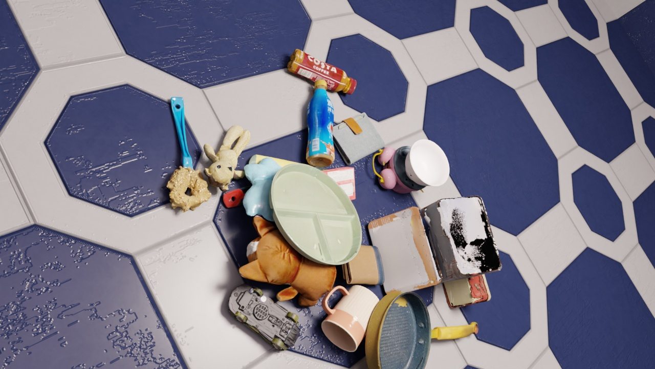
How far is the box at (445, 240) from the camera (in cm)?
104.1
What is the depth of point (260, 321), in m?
0.865
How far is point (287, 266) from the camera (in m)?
0.842
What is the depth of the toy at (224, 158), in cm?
95.9
